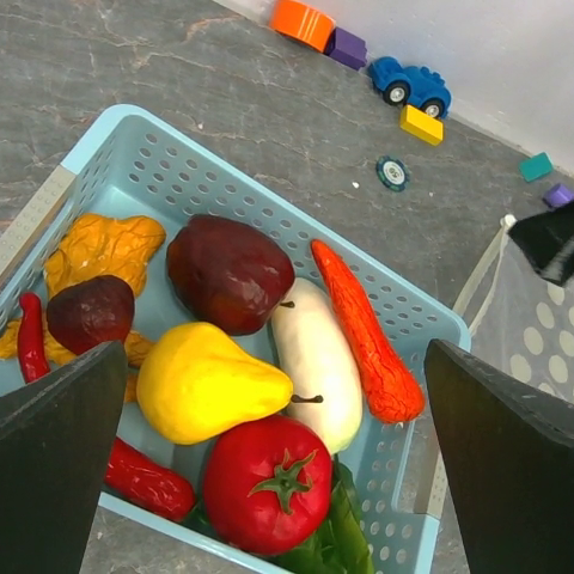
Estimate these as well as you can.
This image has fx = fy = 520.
**Is the white radish leftward or rightward of the gripper?**
Right.

**find the forward offset of the red tomato from the fingertips along the tool axis**
3.0 centimeters.

**State whether the orange carrot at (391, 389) appears left or right of the gripper.**
Right.

**how far forward must the claw go to be level with the white radish**
11.1 centimeters.

**How far should I advance the hand so its fingertips are level with the orange carrot?**
9.0 centimeters.

